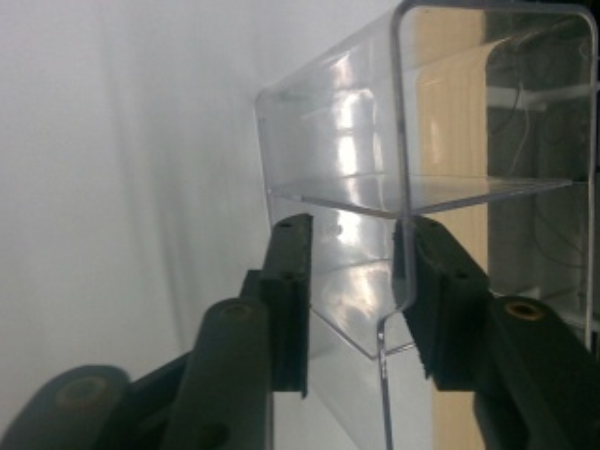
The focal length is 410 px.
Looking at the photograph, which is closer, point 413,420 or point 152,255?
point 152,255

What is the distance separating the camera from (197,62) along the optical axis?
155mm

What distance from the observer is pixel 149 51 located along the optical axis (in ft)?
0.479

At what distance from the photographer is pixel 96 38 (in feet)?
0.450

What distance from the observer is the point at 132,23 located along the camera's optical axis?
0.142 meters

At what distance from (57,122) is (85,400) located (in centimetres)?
10.9

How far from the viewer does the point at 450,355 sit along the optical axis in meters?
0.077

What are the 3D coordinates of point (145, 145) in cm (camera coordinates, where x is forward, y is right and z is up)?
(14.9, -5.5, 2.9)

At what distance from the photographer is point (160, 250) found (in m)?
0.155

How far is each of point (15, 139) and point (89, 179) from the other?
0.023m

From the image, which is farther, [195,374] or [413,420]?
[413,420]

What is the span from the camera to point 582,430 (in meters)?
0.047

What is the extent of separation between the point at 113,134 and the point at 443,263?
0.118 metres

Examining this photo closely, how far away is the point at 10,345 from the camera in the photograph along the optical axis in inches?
5.26

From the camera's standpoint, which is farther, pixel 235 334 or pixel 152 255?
pixel 152 255

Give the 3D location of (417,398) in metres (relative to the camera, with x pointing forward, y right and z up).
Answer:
(0.244, 0.071, -0.105)

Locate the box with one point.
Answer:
[428,113]

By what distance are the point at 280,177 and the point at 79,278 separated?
0.266ft
